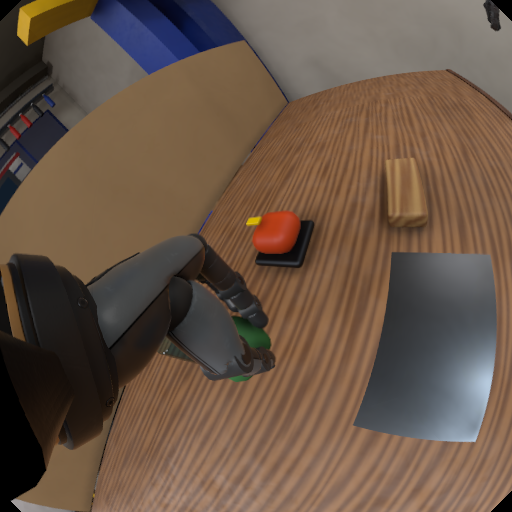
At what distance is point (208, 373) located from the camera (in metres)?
0.097

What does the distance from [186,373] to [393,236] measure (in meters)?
0.400

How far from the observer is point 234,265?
16.01 inches

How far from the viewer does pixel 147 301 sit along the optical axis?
6.3cm

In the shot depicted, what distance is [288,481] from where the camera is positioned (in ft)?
0.456

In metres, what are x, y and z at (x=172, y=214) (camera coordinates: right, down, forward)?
(-0.219, -0.109, 0.513)

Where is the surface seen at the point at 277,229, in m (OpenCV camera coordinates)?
(0.031, -0.039, 0.302)

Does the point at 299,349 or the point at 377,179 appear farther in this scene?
the point at 377,179

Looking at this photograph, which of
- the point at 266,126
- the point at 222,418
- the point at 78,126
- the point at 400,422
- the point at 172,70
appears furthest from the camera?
the point at 266,126

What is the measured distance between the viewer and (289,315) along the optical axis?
28.1cm

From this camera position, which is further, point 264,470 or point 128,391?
point 128,391

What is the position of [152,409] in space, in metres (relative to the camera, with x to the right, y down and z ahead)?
(-0.207, 0.307, 0.304)

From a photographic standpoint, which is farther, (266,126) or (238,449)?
(266,126)

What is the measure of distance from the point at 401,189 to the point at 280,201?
254mm

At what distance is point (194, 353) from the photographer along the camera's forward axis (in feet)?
0.279

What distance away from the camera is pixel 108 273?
68mm

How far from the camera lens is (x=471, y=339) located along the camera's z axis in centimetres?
12.4

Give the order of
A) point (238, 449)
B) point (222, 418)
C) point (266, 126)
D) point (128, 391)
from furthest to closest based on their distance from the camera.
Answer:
point (266, 126) → point (128, 391) → point (222, 418) → point (238, 449)

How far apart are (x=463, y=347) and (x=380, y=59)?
5.342 feet

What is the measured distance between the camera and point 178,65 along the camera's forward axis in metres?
0.452

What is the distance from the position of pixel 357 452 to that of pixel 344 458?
0.016 metres

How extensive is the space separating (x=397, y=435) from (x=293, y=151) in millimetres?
648

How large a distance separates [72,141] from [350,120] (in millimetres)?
735
